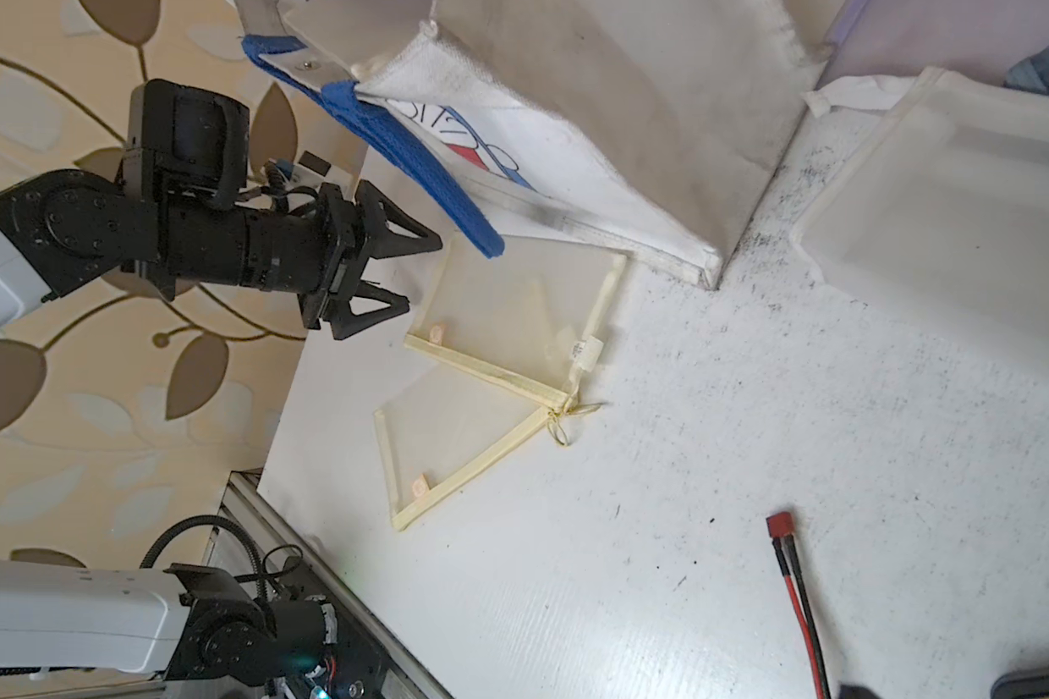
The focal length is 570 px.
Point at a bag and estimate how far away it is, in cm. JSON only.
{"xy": [579, 92], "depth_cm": 26.2}
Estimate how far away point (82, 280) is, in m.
0.365
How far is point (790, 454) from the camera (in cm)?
32.3
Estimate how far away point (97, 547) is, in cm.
72.2
